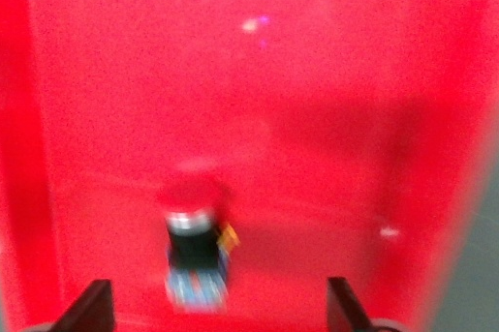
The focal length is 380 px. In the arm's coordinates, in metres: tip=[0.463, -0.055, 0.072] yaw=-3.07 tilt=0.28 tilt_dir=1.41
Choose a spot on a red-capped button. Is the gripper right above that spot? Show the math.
Red-capped button: pixel (196, 250)
Spot straight below the gripper: (236, 219)
Gap right in the picture ~ -0.022 m
Gap up in the picture ~ -0.008 m
Picture right, in the arm's axes = (cos(yaw), sin(yaw)) = (cos(-3.07), sin(-3.07)) = (-0.997, -0.072)
Picture up, in the arm's axes = (-sin(yaw), cos(yaw)) = (0.072, -0.997)
Move = gap right * picture right + gap up * picture up = -0.022 * (-0.997, -0.072) + (-0.008) * (0.072, -0.997) = (0.021, 0.010) m
Goal = tip + move = (0.463, -0.055) + (0.021, 0.010) = (0.484, -0.045) m
Length of the move = sqrt(0.021**2 + 0.010**2) = 0.023 m
Lined up (within 0.02 m)? 0.023 >= 0.02, so no
